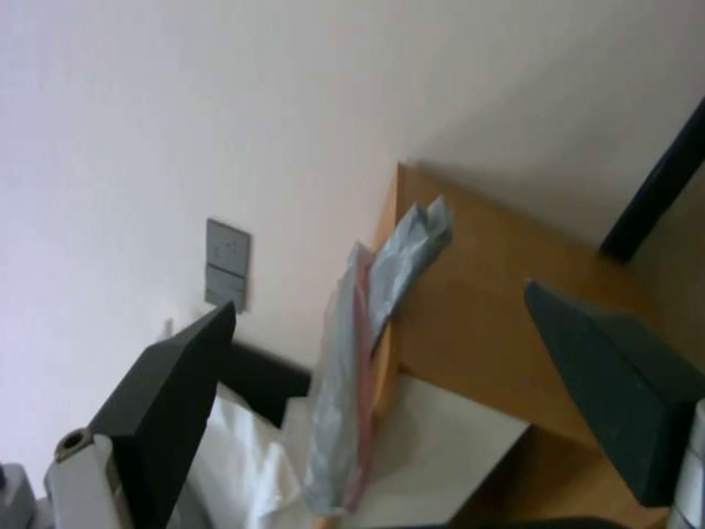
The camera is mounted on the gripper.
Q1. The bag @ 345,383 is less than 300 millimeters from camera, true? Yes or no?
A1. no

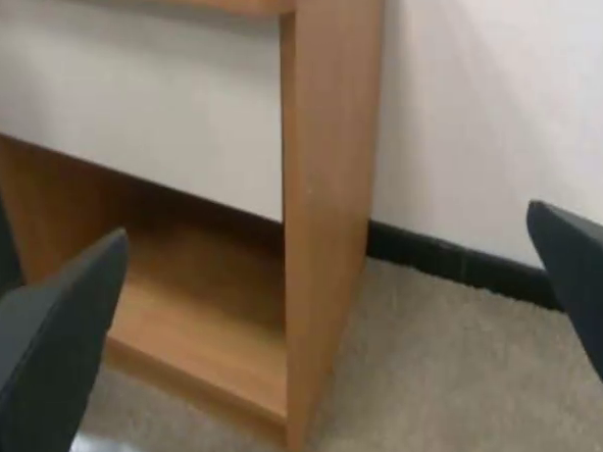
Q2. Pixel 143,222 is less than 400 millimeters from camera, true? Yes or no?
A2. no

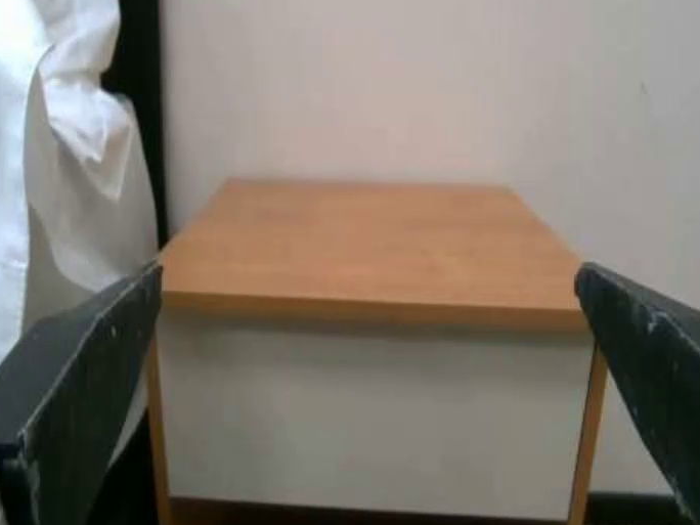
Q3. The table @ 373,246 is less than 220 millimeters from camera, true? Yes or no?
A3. no

